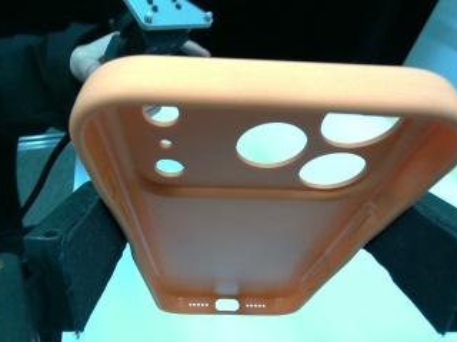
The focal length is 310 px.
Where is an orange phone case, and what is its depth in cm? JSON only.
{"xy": [257, 207], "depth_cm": 8.4}
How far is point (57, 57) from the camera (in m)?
0.298
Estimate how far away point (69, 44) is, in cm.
29.5
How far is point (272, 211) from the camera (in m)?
0.085
